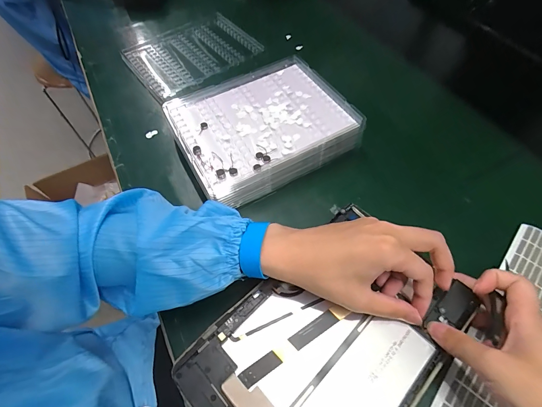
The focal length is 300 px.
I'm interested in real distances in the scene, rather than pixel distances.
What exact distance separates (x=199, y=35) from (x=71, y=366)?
22.36 inches

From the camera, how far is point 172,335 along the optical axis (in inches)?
11.67

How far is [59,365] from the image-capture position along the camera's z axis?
11.67 inches

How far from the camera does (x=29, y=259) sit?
0.257 meters

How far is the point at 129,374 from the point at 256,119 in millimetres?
359

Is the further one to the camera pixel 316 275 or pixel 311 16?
pixel 311 16

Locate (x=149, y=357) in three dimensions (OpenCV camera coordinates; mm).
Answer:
(-158, 199, 389)

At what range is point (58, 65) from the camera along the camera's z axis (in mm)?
1011

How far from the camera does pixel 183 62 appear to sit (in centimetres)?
53.6

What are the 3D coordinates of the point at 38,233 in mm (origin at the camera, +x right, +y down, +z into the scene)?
(-204, 26, 263)

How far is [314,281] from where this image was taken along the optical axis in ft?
0.822

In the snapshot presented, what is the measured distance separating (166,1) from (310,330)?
735 millimetres

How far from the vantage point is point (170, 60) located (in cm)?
54.4

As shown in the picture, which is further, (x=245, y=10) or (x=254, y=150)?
(x=245, y=10)

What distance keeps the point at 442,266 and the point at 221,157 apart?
255 millimetres

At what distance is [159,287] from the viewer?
0.835 feet

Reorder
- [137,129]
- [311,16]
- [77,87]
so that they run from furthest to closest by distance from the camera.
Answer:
[77,87]
[311,16]
[137,129]

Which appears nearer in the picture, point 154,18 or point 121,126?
point 121,126

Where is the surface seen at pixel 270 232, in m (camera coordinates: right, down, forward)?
(-0.001, 0.027, 0.274)

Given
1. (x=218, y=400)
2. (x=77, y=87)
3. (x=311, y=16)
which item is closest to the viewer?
(x=218, y=400)

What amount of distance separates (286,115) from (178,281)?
250 mm

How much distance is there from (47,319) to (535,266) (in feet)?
1.641

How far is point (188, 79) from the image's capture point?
51.0 cm
